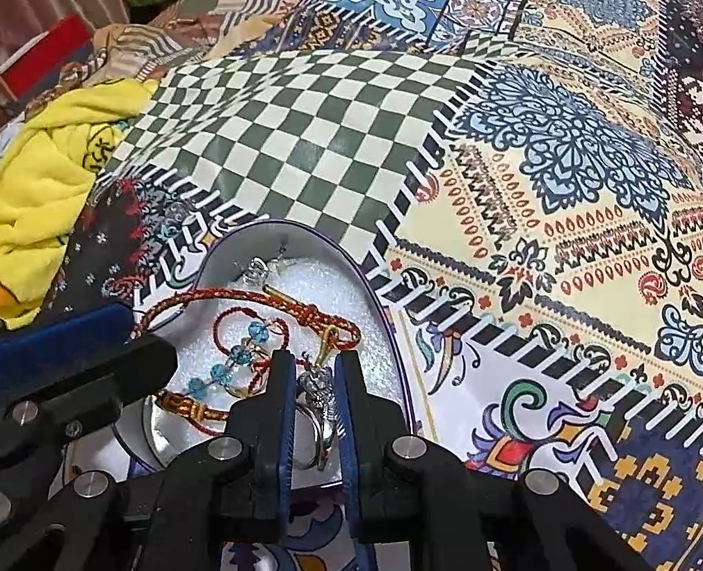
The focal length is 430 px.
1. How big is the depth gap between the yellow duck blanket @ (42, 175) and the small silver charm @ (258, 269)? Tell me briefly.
7.4 inches, approximately.
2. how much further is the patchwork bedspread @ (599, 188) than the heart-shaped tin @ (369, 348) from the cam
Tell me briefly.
Depth difference is 0.9 inches.
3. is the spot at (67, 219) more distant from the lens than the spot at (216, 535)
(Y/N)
Y
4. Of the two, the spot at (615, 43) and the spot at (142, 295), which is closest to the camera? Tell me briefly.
Going with the spot at (142, 295).
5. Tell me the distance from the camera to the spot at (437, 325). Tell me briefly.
Looks like 6.5 inches.
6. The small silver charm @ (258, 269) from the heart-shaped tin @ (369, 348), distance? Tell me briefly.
They're about 2.1 inches apart.
